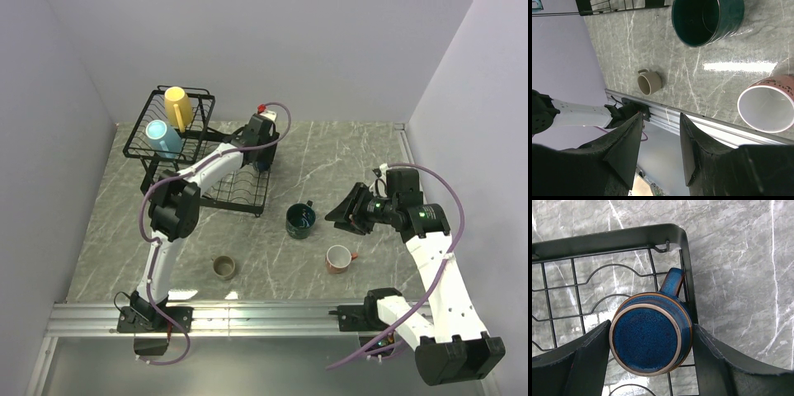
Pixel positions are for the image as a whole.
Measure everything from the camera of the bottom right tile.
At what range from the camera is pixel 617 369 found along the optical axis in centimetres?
23.6

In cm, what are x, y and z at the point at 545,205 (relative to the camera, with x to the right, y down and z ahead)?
(-15.1, -11.9, 24.1)

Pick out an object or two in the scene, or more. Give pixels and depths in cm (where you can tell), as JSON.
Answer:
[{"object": "black wire dish rack", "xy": [628, 237]}, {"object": "table", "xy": [748, 261], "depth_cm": 23.2}, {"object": "small navy mug", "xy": [651, 341], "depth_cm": 12.2}]

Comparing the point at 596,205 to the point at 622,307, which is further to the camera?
the point at 596,205

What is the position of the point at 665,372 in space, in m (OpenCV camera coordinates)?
(0.002, 0.049, 0.122)

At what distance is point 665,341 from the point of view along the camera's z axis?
120mm

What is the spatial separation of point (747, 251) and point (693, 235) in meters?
0.068

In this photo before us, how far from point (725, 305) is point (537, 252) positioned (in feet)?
0.710

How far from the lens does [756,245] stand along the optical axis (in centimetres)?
23.2

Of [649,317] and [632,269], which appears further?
[632,269]

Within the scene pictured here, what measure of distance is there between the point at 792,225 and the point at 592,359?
0.869 feet

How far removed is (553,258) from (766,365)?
0.229m

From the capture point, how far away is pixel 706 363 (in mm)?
101

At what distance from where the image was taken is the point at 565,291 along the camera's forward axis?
24.0 centimetres

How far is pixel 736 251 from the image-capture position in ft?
0.764

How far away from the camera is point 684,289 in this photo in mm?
222

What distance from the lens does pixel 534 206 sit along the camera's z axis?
0.793 feet

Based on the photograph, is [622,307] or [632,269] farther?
[632,269]
